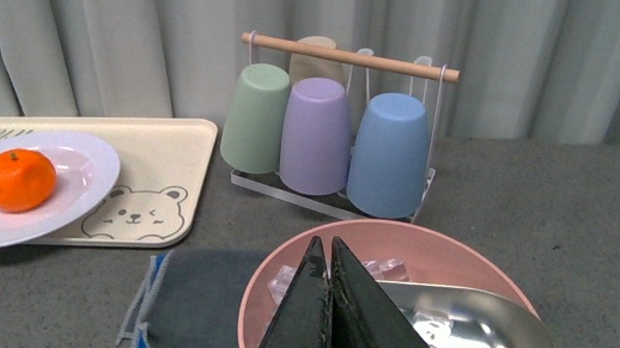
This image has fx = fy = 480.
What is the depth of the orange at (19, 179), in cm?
55.4
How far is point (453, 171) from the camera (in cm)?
64.0
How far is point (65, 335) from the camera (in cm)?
41.9
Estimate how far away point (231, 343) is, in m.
0.394
